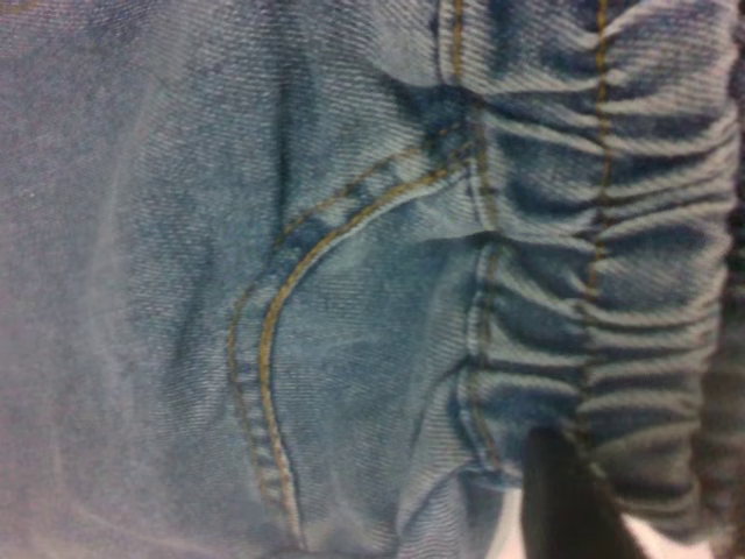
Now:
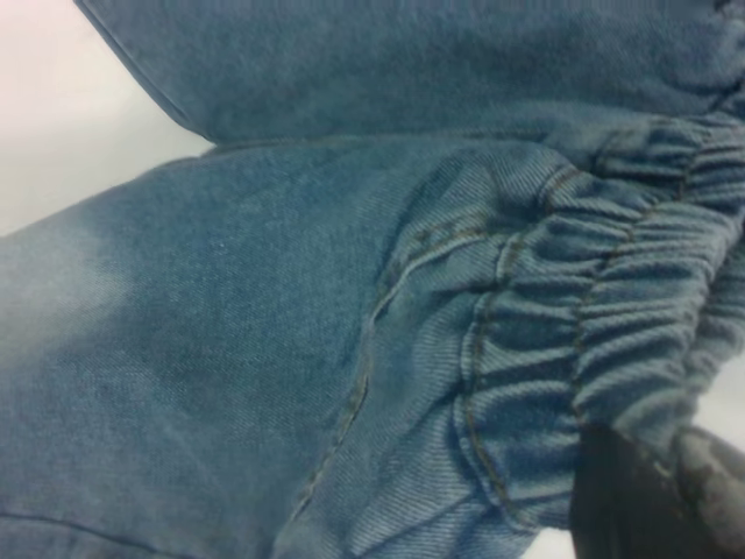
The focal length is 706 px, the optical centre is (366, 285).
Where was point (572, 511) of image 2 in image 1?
on the gripper
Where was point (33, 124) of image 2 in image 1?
out of view
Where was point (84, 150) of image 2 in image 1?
out of view
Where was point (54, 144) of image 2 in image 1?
out of view
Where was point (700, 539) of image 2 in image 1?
on the gripper
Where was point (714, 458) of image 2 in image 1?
on the gripper
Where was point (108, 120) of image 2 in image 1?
out of view
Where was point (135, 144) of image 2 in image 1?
out of view
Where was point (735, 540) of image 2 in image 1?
on the gripper
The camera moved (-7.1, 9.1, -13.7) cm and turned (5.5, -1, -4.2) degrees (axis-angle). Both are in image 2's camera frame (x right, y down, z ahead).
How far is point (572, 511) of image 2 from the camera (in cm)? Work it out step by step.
Same point in image 1: it moves with the camera, so can't triangulate
Depth by eye ~ 12.7 cm
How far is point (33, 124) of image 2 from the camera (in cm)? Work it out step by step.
Same point in image 1: out of view, so can't triangulate
Depth by eye ~ 47.2 cm
